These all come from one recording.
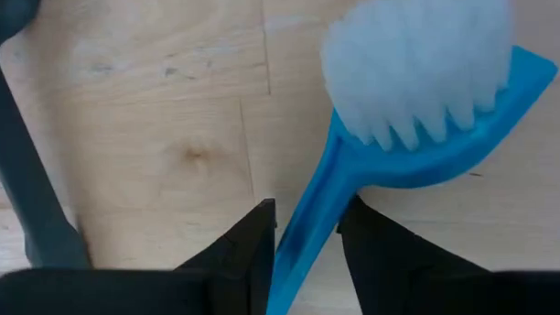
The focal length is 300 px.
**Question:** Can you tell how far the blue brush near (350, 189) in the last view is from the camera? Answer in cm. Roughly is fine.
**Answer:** Depth: 8 cm.

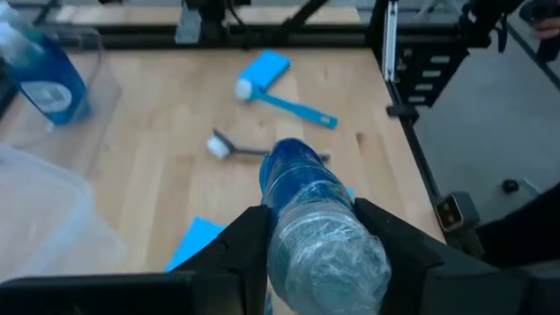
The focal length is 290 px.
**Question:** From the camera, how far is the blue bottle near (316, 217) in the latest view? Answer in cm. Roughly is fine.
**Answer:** I'd estimate 7 cm.

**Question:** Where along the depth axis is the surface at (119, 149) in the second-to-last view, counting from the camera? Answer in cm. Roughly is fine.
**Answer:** I'd say 12 cm.

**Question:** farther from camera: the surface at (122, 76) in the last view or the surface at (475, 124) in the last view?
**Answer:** I'd go with the surface at (475, 124) in the last view.

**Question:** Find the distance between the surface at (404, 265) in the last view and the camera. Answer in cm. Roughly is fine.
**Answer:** Around 7 cm.

